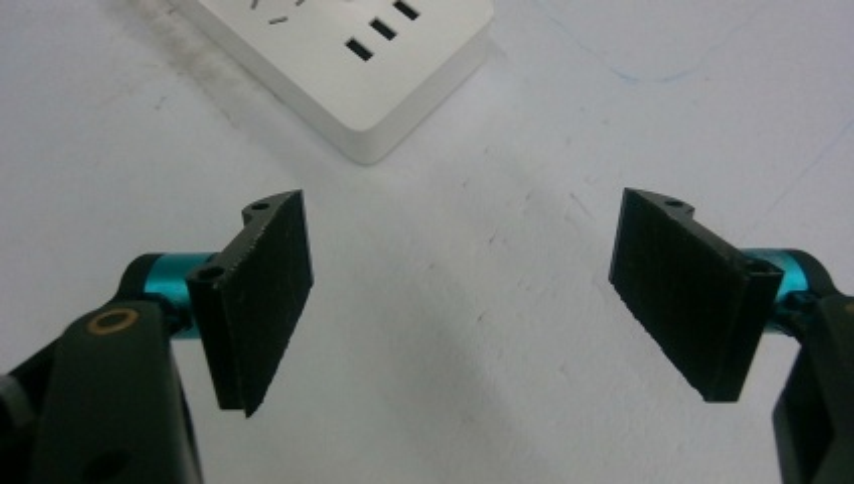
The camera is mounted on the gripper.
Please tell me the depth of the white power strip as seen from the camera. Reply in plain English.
The distance between the camera and the white power strip comes out to 17.3 cm.
